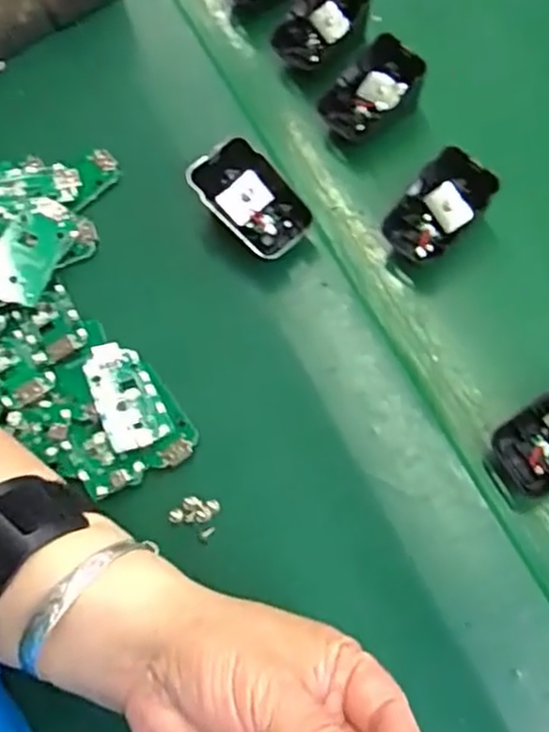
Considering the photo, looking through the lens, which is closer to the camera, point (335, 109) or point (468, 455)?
point (468, 455)

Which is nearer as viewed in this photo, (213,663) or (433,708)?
(213,663)

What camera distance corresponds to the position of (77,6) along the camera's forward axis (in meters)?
0.503

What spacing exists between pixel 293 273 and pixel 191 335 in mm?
71

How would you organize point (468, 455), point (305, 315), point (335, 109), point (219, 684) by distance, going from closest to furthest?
point (219, 684)
point (468, 455)
point (305, 315)
point (335, 109)

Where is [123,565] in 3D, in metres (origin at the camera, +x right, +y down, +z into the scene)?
(-0.057, 0.079, 0.288)

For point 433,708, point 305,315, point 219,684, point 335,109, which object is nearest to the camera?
point 219,684

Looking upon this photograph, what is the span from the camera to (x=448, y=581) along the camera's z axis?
33.9 cm

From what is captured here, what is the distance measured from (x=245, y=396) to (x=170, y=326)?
64 millimetres

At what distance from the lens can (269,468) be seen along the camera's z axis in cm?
37.7

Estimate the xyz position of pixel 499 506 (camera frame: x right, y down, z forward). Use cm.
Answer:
(12.2, 7.6, 35.3)

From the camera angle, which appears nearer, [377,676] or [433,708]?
[377,676]

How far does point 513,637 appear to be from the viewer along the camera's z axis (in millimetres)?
322

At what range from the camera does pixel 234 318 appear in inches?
16.40

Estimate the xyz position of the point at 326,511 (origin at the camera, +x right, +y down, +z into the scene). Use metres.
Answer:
(0.030, 0.077, 0.364)

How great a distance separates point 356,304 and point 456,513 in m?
0.135

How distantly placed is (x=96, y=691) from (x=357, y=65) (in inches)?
15.04

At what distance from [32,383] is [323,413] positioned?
0.161m

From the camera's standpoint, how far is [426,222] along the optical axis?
40.8 cm

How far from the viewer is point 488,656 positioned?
0.321 m

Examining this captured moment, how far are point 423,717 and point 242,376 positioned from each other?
0.201m

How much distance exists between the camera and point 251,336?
16.10 inches

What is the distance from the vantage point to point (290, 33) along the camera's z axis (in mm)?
467
